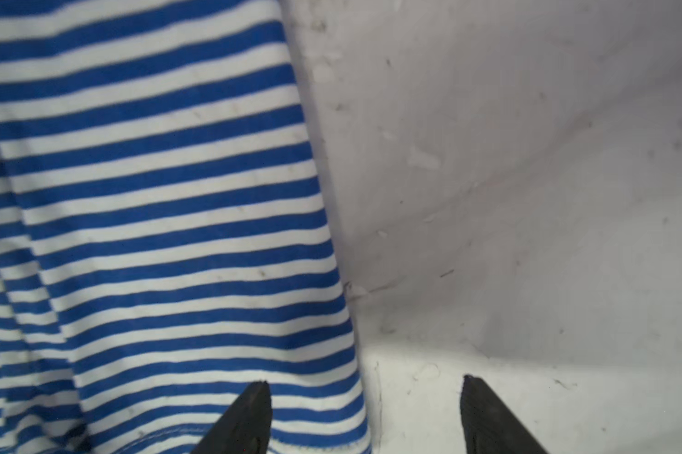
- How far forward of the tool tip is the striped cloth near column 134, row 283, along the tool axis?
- I'd say 0.023 m.
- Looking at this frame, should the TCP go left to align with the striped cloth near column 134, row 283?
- yep
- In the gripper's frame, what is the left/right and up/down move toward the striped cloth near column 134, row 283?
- Go 0.075 m to the left and 0.023 m up.
